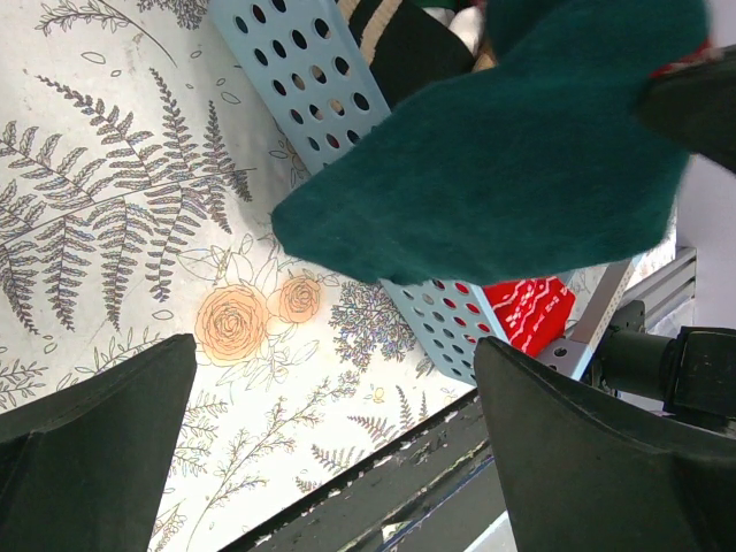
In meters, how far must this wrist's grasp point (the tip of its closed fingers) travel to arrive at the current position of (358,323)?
0.15

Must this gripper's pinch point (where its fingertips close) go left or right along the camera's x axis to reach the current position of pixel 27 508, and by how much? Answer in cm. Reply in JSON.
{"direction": "left", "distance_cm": 3.9}

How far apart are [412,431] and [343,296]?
0.401 feet

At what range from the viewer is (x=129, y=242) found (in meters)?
0.20

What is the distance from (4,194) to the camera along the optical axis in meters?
0.17

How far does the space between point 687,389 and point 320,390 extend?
341mm

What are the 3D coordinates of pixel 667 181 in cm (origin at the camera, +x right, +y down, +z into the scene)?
(8.6, -2.7, 14.5)

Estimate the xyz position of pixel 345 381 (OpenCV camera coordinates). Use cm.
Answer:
(-1.4, 6.3, 29.5)

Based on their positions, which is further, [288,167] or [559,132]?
[288,167]

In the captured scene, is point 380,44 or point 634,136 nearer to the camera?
point 634,136

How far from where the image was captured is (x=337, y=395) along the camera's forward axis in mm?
292

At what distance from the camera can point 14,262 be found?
6.97 inches

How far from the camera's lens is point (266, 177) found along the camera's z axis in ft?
0.81

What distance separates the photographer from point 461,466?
0.39 meters

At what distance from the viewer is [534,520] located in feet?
0.35

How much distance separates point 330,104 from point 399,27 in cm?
5.9

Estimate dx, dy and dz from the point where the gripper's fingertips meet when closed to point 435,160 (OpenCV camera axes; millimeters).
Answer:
(32, -58, 15)

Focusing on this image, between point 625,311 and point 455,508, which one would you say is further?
point 625,311

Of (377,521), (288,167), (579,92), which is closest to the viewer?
(579,92)

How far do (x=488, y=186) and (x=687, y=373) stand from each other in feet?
1.26

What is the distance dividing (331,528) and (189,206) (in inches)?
8.27

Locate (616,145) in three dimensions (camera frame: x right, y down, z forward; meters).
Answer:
(0.070, -0.037, 0.143)

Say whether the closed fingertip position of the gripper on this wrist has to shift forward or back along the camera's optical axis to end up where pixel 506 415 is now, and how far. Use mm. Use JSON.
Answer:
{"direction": "back", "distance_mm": 26}

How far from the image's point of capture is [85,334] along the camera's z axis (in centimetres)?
19.6

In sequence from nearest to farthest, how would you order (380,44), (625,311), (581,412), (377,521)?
1. (581,412)
2. (380,44)
3. (377,521)
4. (625,311)

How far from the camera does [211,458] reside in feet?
0.79

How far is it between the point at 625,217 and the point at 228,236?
0.548 ft
